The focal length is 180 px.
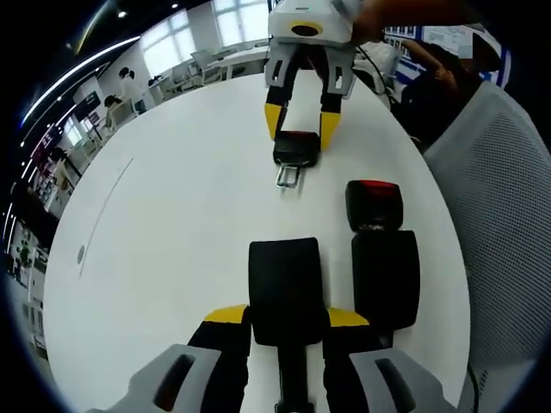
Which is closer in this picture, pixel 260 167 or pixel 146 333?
pixel 146 333

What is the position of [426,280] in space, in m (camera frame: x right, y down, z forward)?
(0.137, 0.058, 0.130)

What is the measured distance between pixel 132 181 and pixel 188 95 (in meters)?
0.45

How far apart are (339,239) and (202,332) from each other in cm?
13.4

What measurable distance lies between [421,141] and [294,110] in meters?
0.63

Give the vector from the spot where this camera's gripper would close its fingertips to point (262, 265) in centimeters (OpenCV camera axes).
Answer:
(-1.8, -2.9, 0.0)

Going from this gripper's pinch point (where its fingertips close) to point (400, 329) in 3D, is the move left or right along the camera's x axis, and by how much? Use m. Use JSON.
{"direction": "right", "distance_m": 0.097}

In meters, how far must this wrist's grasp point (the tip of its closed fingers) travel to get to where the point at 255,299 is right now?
0.03

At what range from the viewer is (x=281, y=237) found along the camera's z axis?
6.63 inches

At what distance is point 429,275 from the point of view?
0.13 meters

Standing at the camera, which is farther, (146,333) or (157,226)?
(157,226)

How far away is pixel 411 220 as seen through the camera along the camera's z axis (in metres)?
0.16

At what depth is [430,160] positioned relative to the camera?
0.21m

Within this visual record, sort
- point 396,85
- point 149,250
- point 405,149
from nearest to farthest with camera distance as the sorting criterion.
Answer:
point 149,250 < point 405,149 < point 396,85

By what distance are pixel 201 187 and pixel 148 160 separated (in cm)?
18.9

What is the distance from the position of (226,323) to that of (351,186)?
0.486ft

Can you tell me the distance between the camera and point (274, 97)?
18.3 cm

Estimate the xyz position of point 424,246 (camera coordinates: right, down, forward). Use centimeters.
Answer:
(14.5, 2.7, 14.6)

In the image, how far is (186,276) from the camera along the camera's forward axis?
156mm

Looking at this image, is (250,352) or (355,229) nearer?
(250,352)

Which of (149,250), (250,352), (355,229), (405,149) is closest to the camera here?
(250,352)

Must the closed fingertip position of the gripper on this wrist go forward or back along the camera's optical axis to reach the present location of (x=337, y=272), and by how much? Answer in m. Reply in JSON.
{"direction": "forward", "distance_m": 0.031}

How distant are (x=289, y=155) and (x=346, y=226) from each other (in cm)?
10.0

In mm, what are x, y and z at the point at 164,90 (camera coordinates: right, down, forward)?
(-2379, -2565, 2338)

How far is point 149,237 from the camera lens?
183 mm

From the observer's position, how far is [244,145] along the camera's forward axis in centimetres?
24.4

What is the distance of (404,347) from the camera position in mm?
103
